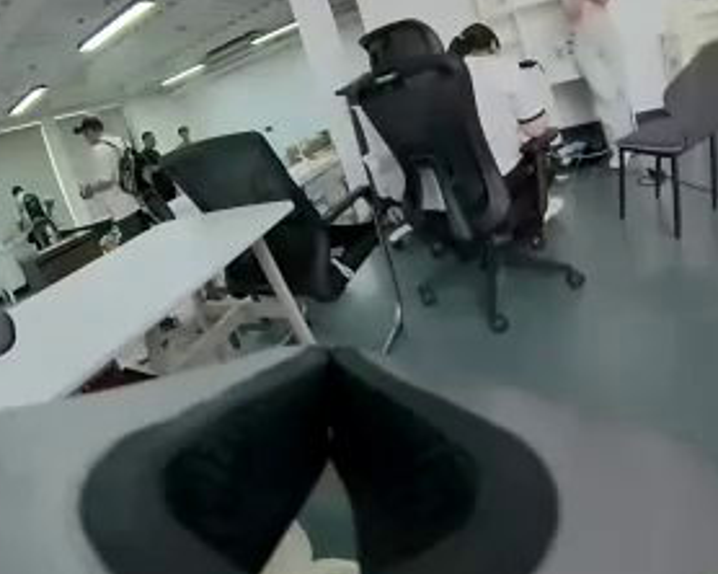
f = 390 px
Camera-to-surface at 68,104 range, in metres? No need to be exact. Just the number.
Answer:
4.2
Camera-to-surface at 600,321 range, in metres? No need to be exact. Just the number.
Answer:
1.3
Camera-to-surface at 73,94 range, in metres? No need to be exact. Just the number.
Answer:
4.2
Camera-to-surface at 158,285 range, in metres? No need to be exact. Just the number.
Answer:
0.8
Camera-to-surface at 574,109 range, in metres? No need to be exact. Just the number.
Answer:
2.9
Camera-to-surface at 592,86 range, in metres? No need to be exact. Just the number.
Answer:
2.3
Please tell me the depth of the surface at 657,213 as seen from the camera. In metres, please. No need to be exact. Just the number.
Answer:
1.7
